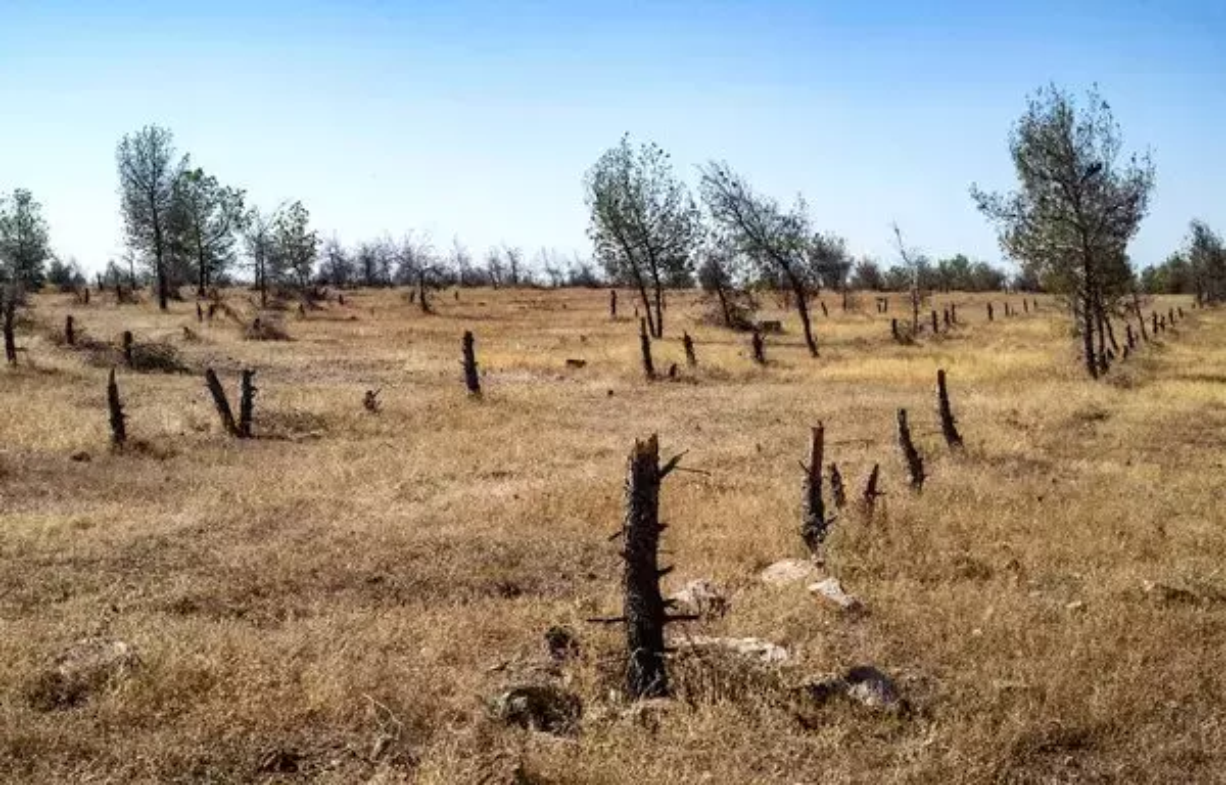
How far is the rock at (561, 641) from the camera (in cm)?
924.2
